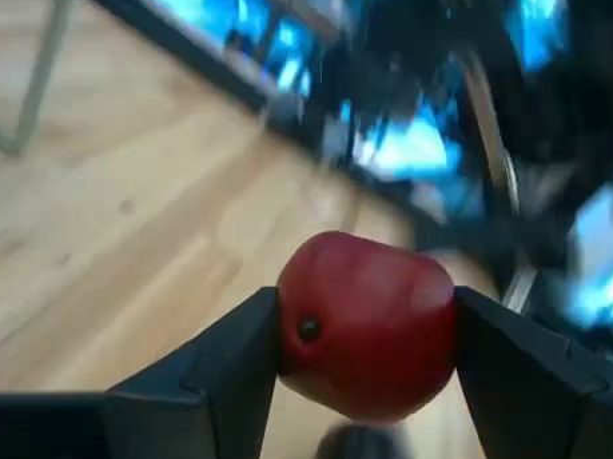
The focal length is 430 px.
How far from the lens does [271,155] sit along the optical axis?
568 millimetres

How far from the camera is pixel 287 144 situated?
622 mm

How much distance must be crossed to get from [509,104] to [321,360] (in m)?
0.179

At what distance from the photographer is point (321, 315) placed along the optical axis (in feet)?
0.312

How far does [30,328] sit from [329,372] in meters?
0.217

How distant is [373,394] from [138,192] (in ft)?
1.079

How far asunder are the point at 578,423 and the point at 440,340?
0.039 m

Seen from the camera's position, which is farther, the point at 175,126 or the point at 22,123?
the point at 175,126

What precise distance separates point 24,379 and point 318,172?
1.457 feet

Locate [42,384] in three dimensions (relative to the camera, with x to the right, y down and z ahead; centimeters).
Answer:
(-13.4, 7.9, 22.6)

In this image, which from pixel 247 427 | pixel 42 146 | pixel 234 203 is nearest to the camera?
pixel 247 427

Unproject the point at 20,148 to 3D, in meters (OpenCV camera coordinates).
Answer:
(-0.217, -0.061, 0.339)

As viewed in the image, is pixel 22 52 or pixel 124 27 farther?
pixel 124 27

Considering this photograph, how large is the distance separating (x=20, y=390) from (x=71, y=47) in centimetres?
41.6

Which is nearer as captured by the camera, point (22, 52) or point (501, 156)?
point (501, 156)

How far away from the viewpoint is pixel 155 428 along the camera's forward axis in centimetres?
4.4

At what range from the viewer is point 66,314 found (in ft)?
0.854

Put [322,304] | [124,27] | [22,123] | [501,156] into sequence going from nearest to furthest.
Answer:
[322,304]
[501,156]
[22,123]
[124,27]

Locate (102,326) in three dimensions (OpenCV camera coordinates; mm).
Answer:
(-123, 58, 267)

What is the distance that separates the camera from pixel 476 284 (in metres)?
0.612

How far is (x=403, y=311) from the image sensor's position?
0.094 m

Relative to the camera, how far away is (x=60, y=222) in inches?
12.14

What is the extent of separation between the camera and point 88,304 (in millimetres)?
273
